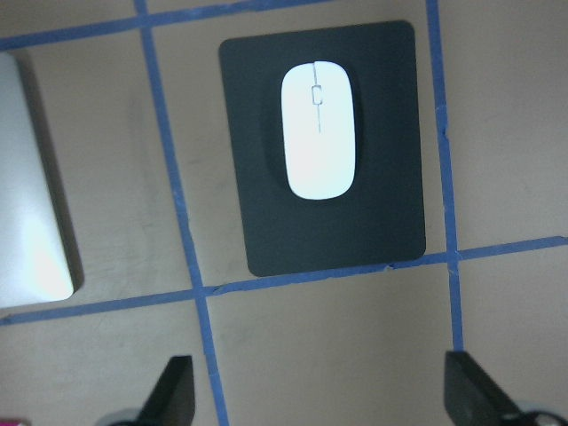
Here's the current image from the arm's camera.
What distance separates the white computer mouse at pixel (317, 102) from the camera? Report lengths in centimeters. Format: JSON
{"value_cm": 33.9}
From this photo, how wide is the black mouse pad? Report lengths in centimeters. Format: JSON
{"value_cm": 16.1}
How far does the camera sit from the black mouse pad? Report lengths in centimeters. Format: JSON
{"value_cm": 36.9}
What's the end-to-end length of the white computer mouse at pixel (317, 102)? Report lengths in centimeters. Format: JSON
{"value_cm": 11.3}
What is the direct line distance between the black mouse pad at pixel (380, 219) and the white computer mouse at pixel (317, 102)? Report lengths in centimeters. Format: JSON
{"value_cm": 11.7}
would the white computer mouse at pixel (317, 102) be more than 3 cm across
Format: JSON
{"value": true}
